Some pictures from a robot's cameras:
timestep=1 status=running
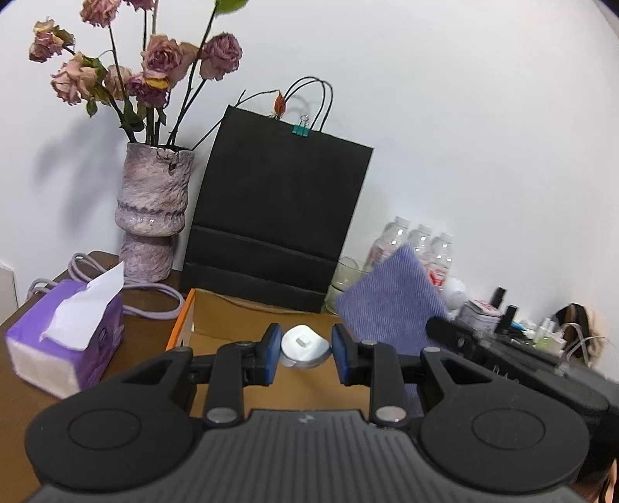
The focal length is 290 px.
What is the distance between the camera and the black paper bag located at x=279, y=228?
47.5 centimetres

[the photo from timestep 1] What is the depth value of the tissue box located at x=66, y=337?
18.7 centimetres

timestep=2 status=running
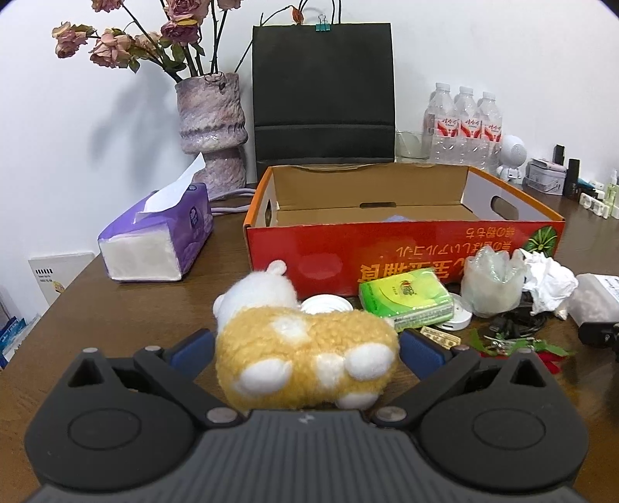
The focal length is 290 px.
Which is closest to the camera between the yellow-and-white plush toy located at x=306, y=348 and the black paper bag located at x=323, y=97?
The yellow-and-white plush toy

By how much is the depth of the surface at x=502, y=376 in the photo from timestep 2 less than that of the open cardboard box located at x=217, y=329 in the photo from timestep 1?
32.5 centimetres

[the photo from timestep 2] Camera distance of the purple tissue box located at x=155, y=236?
26.0 centimetres

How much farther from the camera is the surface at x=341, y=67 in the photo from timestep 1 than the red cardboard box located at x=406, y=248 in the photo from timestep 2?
26.7 centimetres

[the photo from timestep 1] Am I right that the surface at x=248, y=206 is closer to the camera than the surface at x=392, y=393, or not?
No

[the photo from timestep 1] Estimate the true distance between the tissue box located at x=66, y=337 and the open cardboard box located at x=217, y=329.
22.7 centimetres

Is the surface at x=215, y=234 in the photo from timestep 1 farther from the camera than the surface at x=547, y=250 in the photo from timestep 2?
Yes

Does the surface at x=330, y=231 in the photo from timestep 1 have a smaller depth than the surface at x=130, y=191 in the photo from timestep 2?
Yes

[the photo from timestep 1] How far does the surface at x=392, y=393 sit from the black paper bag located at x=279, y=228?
42.0 centimetres

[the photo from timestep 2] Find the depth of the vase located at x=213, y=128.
46.5 centimetres

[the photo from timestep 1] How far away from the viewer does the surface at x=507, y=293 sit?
75.7 centimetres

